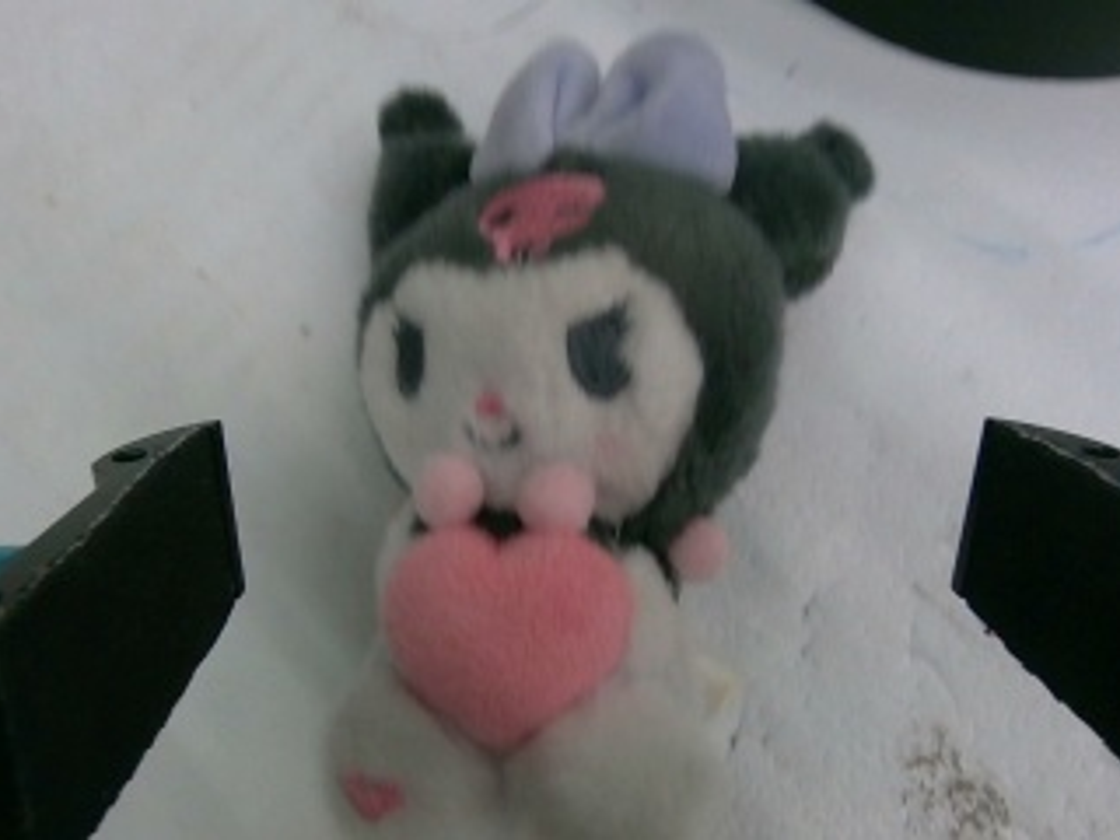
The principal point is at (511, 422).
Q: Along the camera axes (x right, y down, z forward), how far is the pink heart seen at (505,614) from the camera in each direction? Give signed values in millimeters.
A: (-1, 22, 87)
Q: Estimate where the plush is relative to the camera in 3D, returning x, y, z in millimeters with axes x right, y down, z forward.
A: (11, -22, 96)
